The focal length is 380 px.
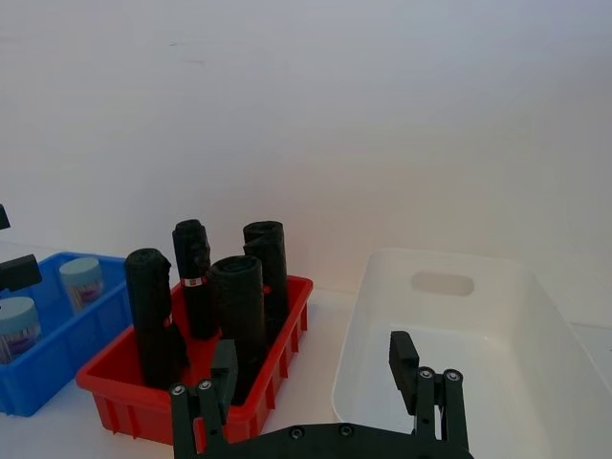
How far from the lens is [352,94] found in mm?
505

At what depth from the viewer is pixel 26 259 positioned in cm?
23.8

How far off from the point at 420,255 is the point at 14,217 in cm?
80.9

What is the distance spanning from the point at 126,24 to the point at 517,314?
0.68 metres

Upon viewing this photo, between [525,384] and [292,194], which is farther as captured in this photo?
[292,194]

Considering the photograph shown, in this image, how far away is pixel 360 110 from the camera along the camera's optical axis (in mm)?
510

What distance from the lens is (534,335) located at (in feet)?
1.33

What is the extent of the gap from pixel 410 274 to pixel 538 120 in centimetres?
24.6

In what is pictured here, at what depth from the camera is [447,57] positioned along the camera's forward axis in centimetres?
45.8

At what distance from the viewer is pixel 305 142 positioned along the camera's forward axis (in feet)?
1.80

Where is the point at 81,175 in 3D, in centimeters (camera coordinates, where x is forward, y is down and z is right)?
(68.5, -10.0, -40.8)

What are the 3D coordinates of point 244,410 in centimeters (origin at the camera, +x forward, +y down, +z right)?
(31.4, 15.2, -5.0)

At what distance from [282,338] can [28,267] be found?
0.804 feet

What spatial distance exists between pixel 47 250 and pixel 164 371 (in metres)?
0.53

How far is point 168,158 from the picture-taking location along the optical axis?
0.62m

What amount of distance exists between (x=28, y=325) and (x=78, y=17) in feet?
1.51

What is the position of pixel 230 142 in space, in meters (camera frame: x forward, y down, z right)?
(0.581, -0.135, -0.113)

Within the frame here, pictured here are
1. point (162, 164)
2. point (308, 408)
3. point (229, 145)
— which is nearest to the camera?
point (308, 408)

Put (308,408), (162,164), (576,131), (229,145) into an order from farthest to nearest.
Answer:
(162,164) > (229,145) > (576,131) > (308,408)

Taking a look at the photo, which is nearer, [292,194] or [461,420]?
[461,420]

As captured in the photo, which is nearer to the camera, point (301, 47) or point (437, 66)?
point (437, 66)

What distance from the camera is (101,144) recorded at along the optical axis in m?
0.65

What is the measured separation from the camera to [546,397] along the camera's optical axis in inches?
14.27
